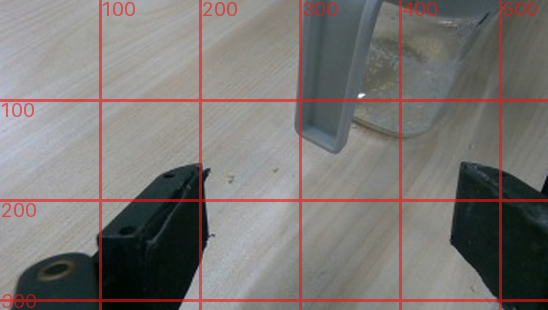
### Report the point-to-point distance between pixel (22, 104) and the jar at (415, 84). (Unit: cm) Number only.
19.9

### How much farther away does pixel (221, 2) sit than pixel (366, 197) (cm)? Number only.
9.3

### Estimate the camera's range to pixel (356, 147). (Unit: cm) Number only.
17.4

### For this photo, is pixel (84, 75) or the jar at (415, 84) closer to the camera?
jar at (415, 84)

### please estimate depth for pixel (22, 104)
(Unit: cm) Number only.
19.9

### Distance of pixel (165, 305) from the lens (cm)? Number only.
7.1

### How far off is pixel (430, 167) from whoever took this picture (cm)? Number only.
16.6

